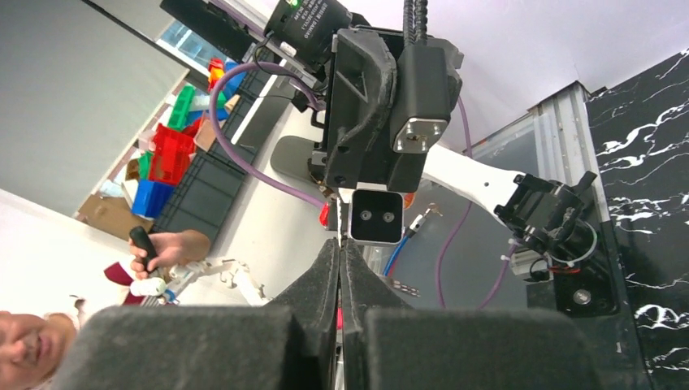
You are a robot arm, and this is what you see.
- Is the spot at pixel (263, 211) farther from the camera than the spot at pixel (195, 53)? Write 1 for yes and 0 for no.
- 0
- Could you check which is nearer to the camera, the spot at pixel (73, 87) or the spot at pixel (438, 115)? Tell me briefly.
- The spot at pixel (438, 115) is in front.
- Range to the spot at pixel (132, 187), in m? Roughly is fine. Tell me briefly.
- Around 2.1 metres.
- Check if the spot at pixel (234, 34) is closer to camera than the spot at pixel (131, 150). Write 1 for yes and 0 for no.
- 1
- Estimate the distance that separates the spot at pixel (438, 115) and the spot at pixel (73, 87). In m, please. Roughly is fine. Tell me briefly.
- It's about 2.9 metres.
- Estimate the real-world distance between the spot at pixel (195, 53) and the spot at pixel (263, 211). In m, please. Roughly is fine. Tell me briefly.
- ~1.6 metres
